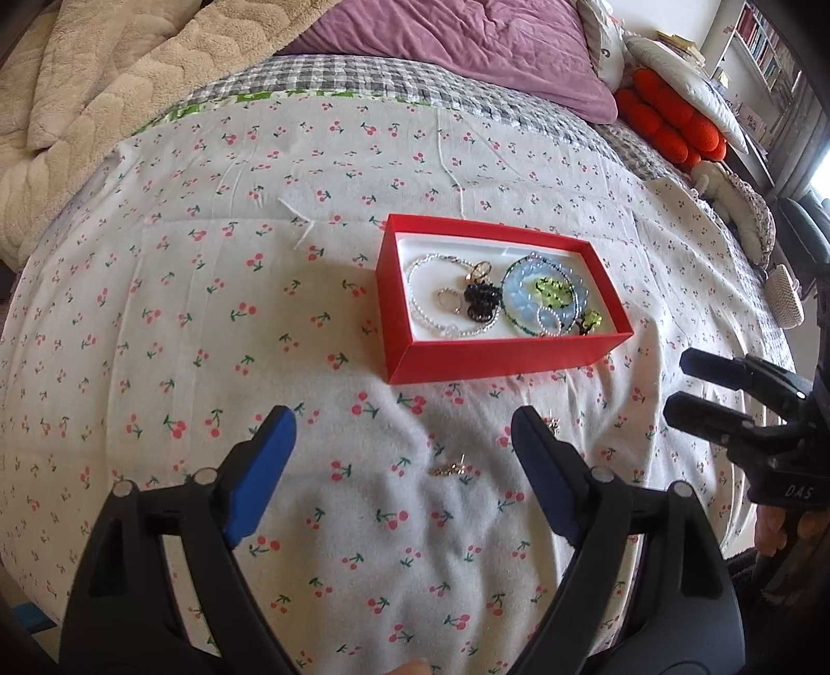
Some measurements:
### Express the location of the dark beaded charm relative to the camera as a 3D vector in inches, with the axes being x right, y up, z backward.
[1.9, 0.7, -7.2]

